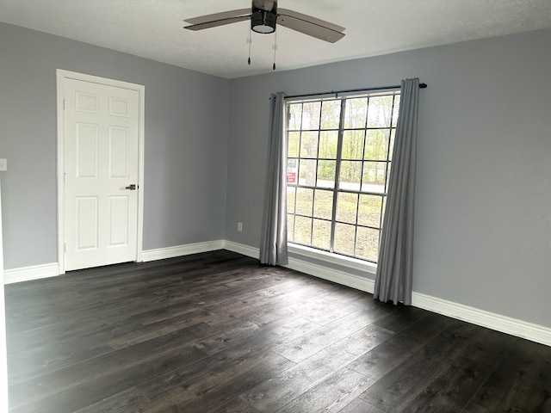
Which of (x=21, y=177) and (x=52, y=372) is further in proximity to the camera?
(x=21, y=177)

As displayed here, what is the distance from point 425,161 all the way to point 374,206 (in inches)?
29.2

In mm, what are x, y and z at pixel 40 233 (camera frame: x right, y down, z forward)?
(-2484, 287, 4094)

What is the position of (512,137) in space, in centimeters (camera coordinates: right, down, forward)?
(201, -59, 328)

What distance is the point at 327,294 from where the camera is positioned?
411 cm

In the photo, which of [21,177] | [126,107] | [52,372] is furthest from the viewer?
[126,107]

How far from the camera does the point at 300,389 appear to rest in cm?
238

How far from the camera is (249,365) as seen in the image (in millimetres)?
2617

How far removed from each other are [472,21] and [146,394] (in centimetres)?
349

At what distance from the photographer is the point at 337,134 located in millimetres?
4504

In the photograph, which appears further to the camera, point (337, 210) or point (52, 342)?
point (337, 210)

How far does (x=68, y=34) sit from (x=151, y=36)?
90 cm

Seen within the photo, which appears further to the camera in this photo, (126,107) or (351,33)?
(126,107)

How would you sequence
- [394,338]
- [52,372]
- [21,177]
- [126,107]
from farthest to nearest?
[126,107]
[21,177]
[394,338]
[52,372]

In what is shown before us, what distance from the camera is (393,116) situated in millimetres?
4051

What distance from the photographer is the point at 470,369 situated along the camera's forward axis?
2.71 metres

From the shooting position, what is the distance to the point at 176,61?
189 inches

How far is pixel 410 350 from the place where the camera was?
9.66 ft

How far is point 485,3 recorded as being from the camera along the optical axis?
105 inches

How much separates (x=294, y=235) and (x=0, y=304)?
4.18 meters

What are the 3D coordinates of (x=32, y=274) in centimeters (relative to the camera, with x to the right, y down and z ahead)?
(-255, 71, 406)

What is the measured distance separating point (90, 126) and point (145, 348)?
273 centimetres

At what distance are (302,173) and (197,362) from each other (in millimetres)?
2899
